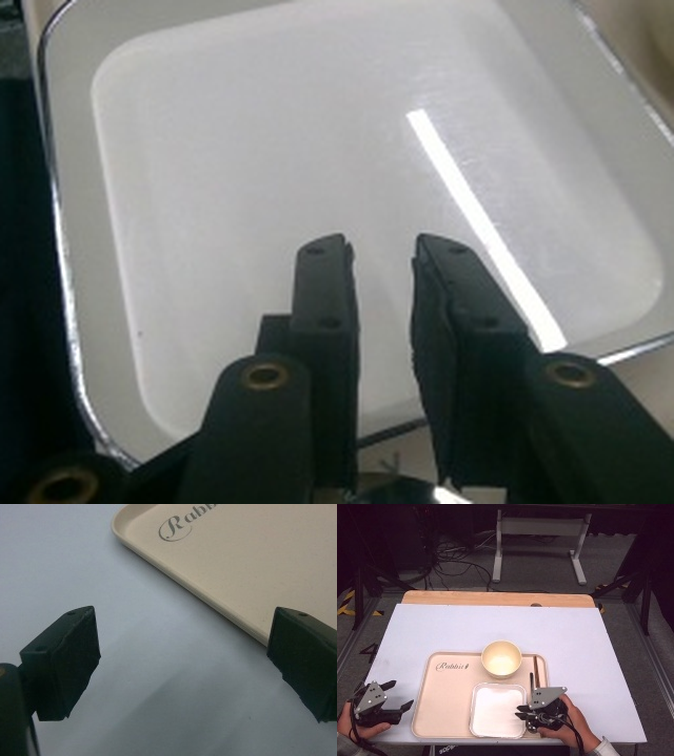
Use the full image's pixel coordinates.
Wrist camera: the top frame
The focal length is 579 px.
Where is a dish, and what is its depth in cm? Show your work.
Position in the image: (301, 128)
Edge pixels: (58, 244), (658, 119)
Size in the image = sqrt((658 - 58)^2 + (244 - 119)^2) = 613 px
True size ≈ 16.9 cm
Depth = focal length * true size / size in the image = 579 * 16.9 / 613 = 16.0 cm
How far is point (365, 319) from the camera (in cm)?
14.2
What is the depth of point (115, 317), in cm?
14.2
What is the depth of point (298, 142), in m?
0.168
